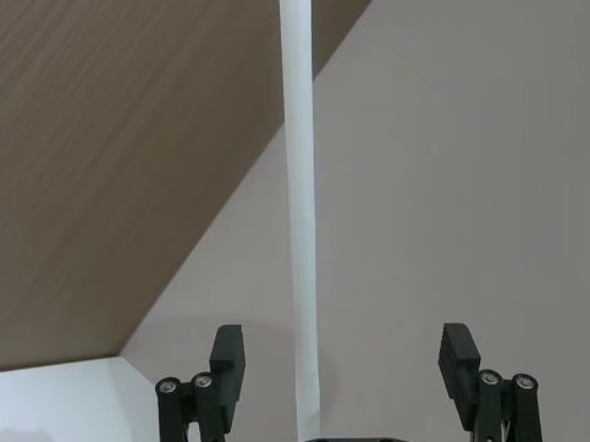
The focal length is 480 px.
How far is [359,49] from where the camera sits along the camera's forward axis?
0.667m

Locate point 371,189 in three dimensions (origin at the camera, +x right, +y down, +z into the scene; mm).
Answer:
(103, -41, 640)

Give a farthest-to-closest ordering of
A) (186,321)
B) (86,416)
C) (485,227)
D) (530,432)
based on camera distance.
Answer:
(186,321) > (86,416) > (485,227) > (530,432)

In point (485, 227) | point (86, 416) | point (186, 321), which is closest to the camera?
point (485, 227)

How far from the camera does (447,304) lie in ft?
1.919

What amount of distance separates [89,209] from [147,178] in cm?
8.1

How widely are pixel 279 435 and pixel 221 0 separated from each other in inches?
22.07

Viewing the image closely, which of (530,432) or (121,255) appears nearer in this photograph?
(530,432)

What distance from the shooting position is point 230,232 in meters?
0.746

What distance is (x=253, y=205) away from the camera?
732 millimetres

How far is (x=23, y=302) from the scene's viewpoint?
1.878ft

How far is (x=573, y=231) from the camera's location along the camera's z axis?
529mm

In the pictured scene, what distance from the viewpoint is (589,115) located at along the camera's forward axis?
531 mm

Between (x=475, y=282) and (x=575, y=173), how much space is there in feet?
0.556

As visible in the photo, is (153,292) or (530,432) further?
(153,292)

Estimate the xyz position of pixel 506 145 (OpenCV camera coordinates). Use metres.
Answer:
(0.255, -0.091, 0.569)

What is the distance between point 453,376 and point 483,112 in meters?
0.495

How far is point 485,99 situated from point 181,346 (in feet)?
1.878

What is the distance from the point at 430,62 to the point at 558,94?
0.529 feet

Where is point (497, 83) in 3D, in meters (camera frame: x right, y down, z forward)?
(0.248, -0.168, 0.579)

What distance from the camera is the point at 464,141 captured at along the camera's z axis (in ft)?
1.938

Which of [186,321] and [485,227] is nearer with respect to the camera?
[485,227]

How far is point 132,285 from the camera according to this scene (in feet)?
2.445
